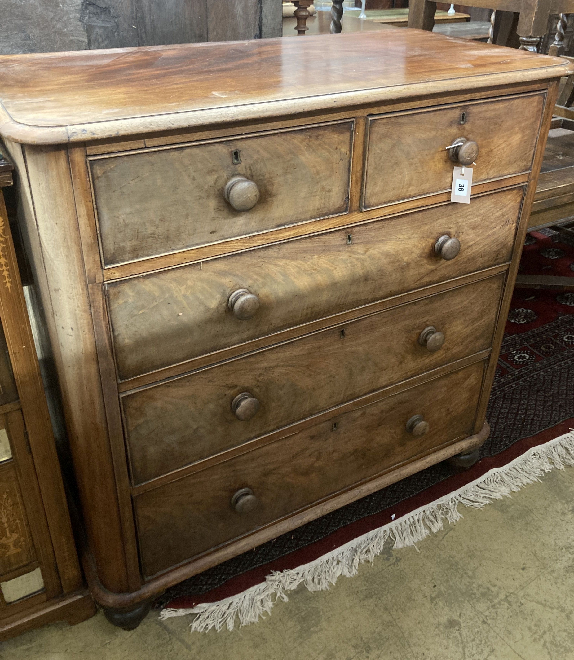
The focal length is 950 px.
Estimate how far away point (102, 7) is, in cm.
226.1
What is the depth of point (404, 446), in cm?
241.2
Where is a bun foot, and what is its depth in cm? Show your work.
Location: (128, 616)
Edges: (107, 620), (150, 608)
Size in the image = √((150 - 107)² + (620 - 608)²) = 45 px
True size ≈ 10.0 cm
Distance from the camera = focal length × true size / size in the image = 950 × 10.0 / 45 = 211.1 cm
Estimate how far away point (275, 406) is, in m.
2.090
